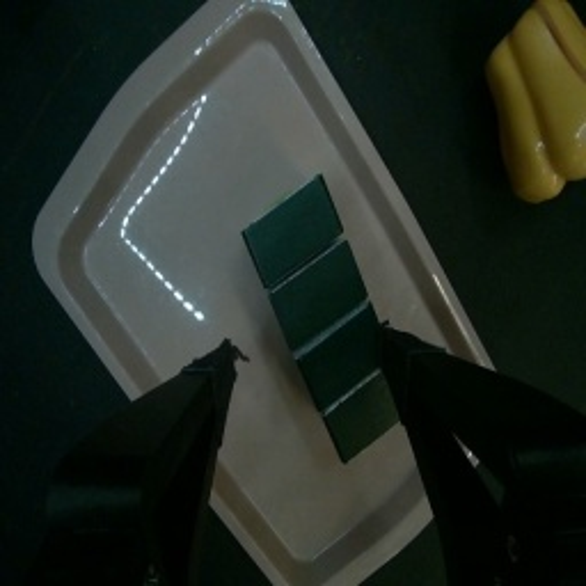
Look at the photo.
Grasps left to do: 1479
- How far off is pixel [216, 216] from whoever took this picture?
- Somewhere near 0.185m.
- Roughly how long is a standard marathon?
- A standard marathon is about 42.2 kilometres long.
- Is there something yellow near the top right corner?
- Yes, there is a shiny yellow object near the top right corner.
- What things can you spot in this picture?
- I can see a pale tray, a row of dark green blocks, a shiny yellow object and two dark gripper fingers.
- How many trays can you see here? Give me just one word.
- One
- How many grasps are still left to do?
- 1479 grasps
